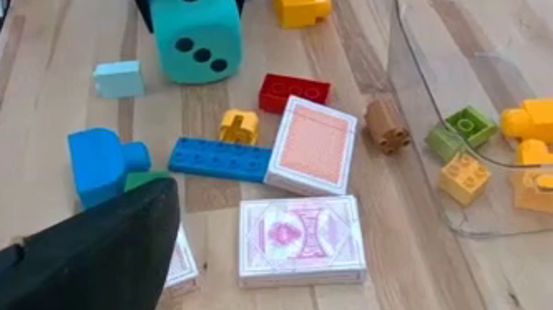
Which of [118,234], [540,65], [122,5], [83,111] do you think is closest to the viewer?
[118,234]

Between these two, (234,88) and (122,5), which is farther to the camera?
(122,5)

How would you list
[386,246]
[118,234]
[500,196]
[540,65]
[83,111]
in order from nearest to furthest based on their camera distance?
1. [118,234]
2. [500,196]
3. [386,246]
4. [83,111]
5. [540,65]

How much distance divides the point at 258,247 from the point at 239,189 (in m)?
0.071

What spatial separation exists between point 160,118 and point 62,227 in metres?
0.443

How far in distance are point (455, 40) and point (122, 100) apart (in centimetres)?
36.9

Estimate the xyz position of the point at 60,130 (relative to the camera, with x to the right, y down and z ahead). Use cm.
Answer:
(-19.4, -2.4, 51.1)

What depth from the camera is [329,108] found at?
1.739 ft

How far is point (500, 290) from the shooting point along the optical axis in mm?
405

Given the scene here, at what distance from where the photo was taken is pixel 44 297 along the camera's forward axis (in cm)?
7.0

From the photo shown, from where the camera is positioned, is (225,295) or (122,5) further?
(122,5)

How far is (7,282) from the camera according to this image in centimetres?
6.9

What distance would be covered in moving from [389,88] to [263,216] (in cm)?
20.9

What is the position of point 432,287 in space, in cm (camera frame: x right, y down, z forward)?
(11.8, 10.0, 40.7)

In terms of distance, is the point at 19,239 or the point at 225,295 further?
the point at 19,239

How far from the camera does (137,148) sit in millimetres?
461

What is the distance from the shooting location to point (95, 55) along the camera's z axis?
579 mm

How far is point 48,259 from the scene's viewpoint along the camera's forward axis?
75mm

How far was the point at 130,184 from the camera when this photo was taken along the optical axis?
43.2 centimetres

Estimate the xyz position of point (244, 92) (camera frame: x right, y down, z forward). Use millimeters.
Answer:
(-30, -64, 544)

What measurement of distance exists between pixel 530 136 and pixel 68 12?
0.515m

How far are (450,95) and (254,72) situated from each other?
0.672 ft

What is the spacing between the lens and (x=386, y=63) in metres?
0.574
